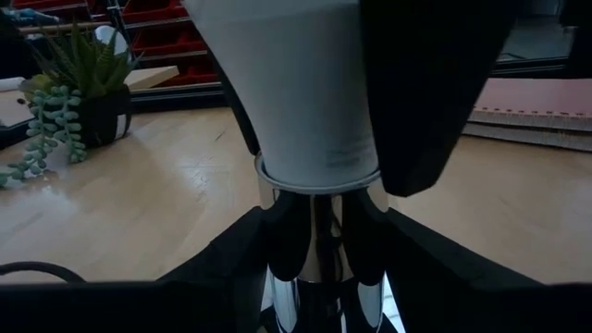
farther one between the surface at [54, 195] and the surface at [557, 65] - the surface at [557, 65]
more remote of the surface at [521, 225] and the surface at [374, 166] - the surface at [521, 225]
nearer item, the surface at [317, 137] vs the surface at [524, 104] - the surface at [317, 137]
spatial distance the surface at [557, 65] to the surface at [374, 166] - 0.426 m
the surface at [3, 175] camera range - 0.272 m
